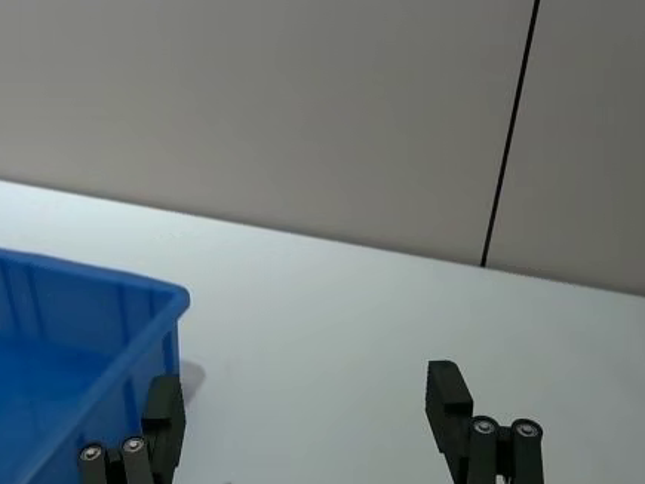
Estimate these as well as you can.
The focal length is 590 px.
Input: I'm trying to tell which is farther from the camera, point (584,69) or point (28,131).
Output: point (28,131)
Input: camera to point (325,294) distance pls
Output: approximately 20 in
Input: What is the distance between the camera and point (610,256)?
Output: approximately 21 in
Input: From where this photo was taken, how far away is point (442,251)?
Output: approximately 23 in
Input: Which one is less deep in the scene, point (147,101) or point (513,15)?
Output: point (513,15)
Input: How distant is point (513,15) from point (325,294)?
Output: approximately 11 in
